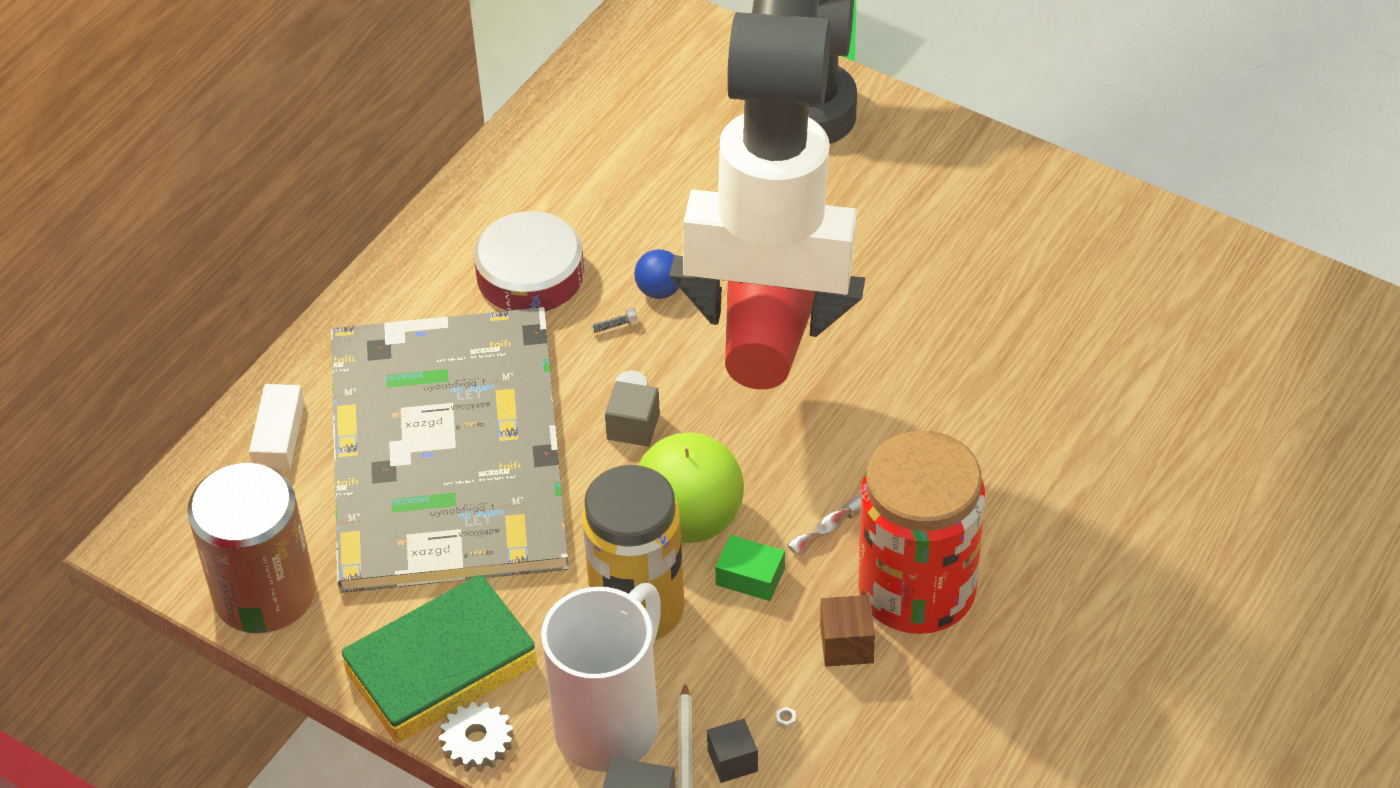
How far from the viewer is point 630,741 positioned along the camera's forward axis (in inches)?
70.31

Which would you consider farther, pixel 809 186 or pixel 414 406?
pixel 414 406

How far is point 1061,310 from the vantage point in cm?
206.1

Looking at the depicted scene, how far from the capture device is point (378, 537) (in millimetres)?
1919

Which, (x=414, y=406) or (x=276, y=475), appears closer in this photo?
(x=276, y=475)

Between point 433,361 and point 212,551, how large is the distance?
0.920 feet

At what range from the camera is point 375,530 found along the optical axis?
192.3 cm

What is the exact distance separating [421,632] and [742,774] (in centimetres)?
24.6

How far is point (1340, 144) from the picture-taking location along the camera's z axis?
10.965 feet

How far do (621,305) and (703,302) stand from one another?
171 mm

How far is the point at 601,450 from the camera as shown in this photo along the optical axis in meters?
1.984

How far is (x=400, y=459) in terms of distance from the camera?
6.444ft

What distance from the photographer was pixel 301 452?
1.990 m

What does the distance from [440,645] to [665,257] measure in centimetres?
38.4

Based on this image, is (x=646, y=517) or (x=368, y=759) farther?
(x=368, y=759)

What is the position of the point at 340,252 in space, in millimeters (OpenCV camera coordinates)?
(-338, -133, 2497)

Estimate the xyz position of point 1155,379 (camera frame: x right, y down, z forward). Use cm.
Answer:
(34.5, -1.1, 201.4)

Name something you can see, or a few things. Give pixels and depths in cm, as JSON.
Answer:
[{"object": "cup", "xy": [764, 332], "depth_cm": 189.6}, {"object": "can", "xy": [252, 547], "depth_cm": 180.5}]
